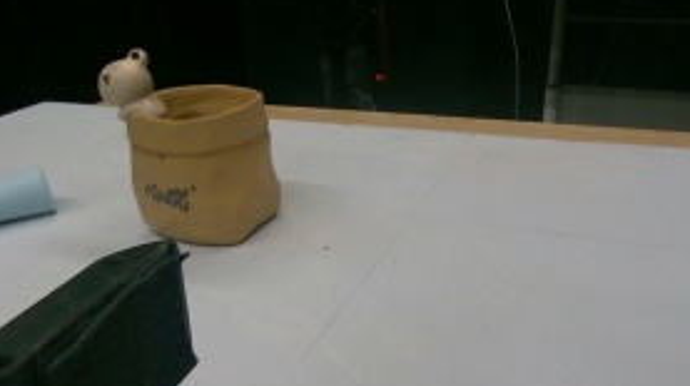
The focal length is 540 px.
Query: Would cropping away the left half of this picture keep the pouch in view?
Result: No
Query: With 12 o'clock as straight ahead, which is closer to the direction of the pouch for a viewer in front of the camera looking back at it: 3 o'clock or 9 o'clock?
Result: 3 o'clock
